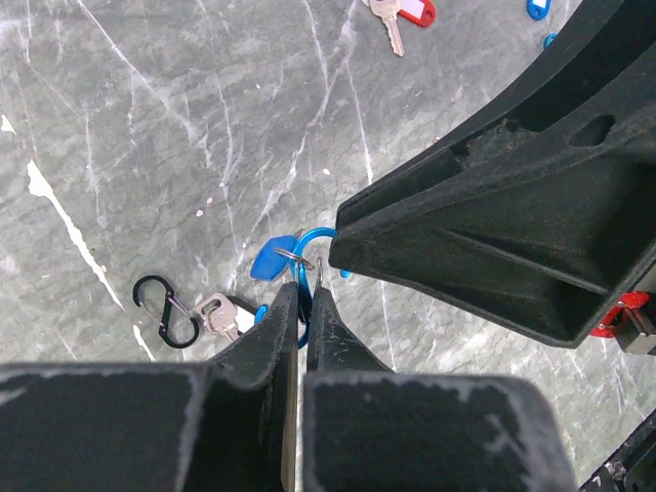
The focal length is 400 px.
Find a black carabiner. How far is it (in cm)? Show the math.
Position in the image: (169, 297)
Opposite edges: (140, 279), (191, 344)
Span in pixels = sqrt((191 - 140)^2 + (344 - 279)^2) = 83 px
Actual span: about 5.2 cm
Distance from the camera = focal length * actual span / span in pixels = 400 * 5.2 / 83 = 25.1 cm
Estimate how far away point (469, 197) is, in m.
0.11
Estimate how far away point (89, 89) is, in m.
0.24
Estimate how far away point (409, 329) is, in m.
0.31
